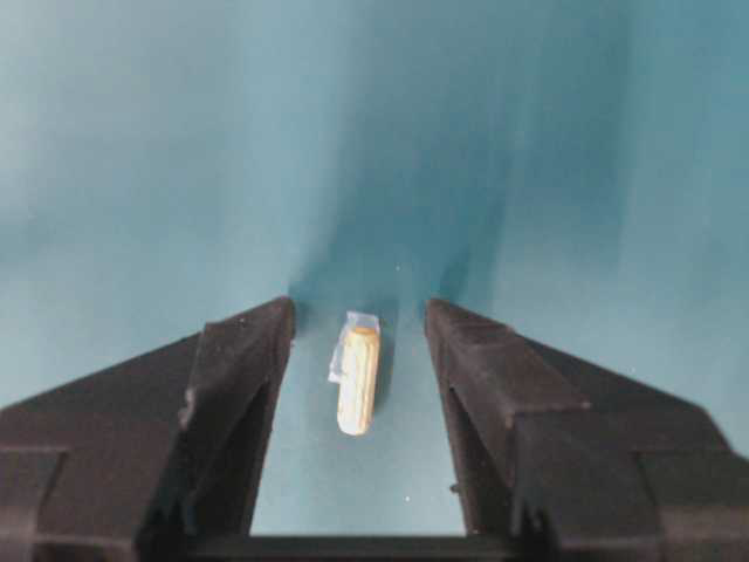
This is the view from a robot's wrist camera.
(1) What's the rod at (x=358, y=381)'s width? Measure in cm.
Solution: 1.3 cm
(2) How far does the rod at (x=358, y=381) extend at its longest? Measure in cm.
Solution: 3.0 cm
